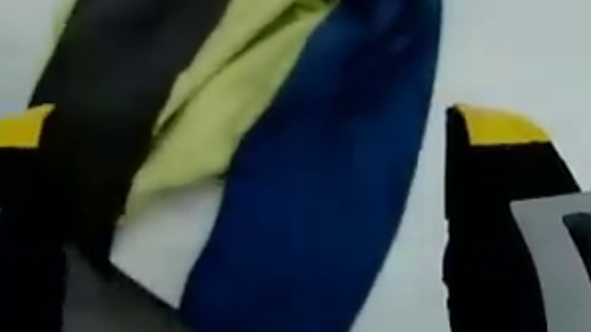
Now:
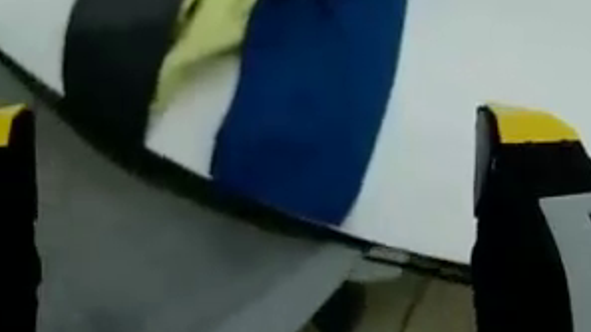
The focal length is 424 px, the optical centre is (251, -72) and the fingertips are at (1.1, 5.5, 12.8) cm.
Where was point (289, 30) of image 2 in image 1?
[286, 162]
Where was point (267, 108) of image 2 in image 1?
[250, 251]
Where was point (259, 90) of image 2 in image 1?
[244, 226]
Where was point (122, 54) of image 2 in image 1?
[87, 163]
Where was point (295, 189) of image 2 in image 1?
out of view
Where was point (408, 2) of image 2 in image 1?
[424, 136]
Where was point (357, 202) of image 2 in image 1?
out of view
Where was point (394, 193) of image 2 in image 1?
out of view
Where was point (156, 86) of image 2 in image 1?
[125, 199]
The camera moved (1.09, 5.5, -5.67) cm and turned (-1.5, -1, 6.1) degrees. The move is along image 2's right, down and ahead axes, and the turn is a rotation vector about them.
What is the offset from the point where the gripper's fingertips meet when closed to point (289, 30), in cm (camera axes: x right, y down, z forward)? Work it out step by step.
Match in image 1: (286, 162)
Lens distortion: too large to triangulate
Depth ≈ 26.8 cm
Right of the camera ≈ 2.4 cm
Down from the camera ≈ 6.6 cm
Offset = (right, down, depth) - fingertips = (2.4, 6.6, 26.8) - (1.1, 5.5, 12.8) = (1.3, 1.1, 14.0) cm
If I closed now, would that point be between the fingertips? no
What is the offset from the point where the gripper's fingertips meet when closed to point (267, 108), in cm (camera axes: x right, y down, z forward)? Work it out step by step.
Match in image 1: (250, 251)
Lens distortion: too large to triangulate
Depth ≈ 23.4 cm
Right of the camera ≈ 0.9 cm
Down from the camera ≈ 10.6 cm
Offset = (right, down, depth) - fingertips = (0.9, 10.6, 23.4) - (1.1, 5.5, 12.8) = (-0.2, 5.1, 10.6) cm
If I closed now, would that point be between the fingertips? no
